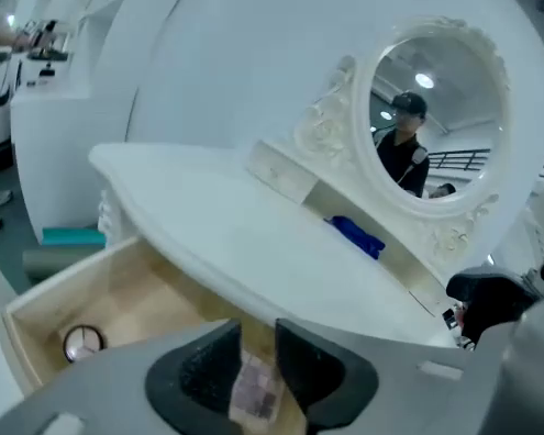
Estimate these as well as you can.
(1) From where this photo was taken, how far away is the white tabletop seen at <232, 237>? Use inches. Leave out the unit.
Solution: 6.9
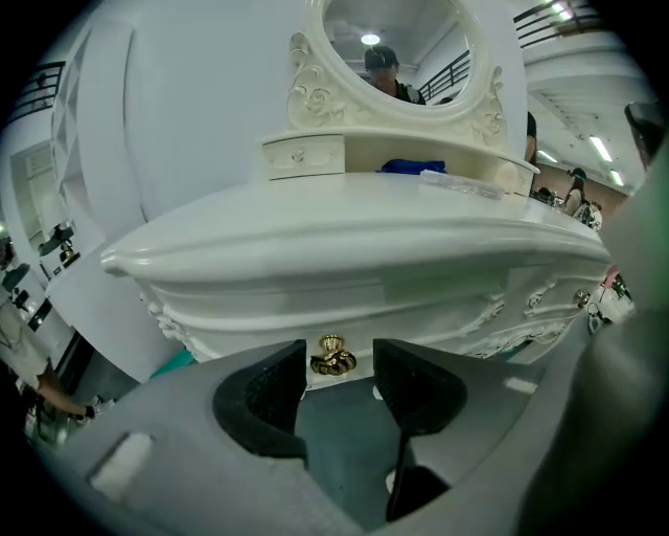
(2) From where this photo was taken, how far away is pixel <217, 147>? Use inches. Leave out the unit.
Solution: 14.1
